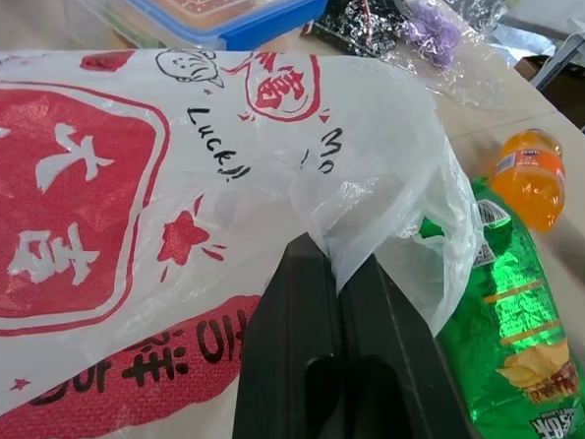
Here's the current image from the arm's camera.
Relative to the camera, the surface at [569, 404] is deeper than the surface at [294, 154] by 9.4 centimetres.
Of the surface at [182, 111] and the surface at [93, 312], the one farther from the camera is the surface at [182, 111].
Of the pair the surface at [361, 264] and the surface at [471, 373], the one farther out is the surface at [471, 373].
